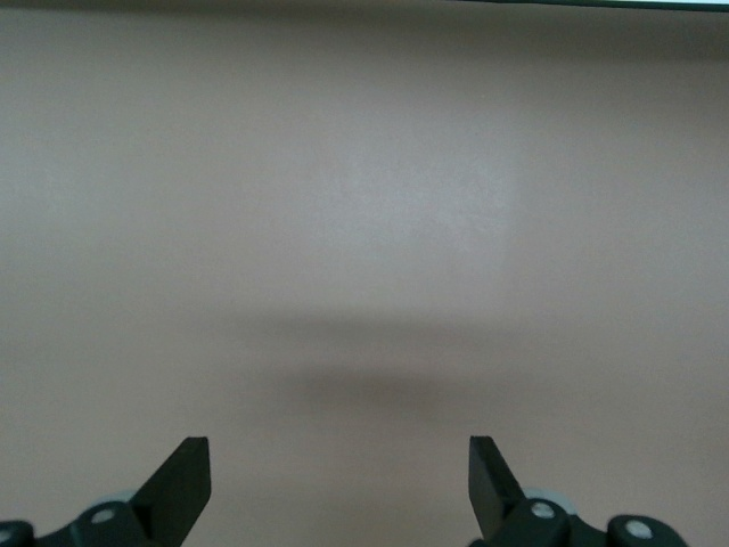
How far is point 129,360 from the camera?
54.5 centimetres

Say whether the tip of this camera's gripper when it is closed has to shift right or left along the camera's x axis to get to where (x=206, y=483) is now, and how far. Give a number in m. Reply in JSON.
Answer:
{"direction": "left", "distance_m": 0.045}

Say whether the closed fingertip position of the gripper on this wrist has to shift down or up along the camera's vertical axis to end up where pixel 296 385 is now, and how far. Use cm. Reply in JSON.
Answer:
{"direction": "down", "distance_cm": 6.8}

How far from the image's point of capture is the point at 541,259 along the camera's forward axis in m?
0.51

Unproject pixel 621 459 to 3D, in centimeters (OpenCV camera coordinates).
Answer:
(30.1, 21.6, 52.0)

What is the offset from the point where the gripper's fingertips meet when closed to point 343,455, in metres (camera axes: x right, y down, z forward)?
(-0.020, 0.154, 0.374)

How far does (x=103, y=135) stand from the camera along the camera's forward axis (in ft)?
1.74

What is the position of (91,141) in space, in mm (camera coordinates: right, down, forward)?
(-335, -166, 530)

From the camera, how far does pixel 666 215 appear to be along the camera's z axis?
0.50 m

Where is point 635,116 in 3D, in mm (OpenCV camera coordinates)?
(303, -183, 496)

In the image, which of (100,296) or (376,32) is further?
(100,296)

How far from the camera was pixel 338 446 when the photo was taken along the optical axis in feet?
1.76

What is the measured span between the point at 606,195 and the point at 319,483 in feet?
1.59

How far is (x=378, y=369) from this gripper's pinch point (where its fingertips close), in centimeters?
36.9

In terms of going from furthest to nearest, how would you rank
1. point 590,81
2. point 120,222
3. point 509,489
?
point 120,222 > point 590,81 > point 509,489

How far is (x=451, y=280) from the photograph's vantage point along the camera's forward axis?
1.701 ft

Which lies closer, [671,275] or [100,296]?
[671,275]

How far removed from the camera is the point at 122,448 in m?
0.55

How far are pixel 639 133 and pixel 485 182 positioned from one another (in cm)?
18.1

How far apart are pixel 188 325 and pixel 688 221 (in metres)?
0.60

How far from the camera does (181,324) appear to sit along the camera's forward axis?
1.768 feet

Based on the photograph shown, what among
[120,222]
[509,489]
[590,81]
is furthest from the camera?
[120,222]

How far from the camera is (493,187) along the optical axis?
509mm

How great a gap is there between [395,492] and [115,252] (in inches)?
17.81

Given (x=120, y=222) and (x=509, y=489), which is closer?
(x=509, y=489)

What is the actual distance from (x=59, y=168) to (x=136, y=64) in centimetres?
15.7

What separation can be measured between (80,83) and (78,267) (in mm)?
221
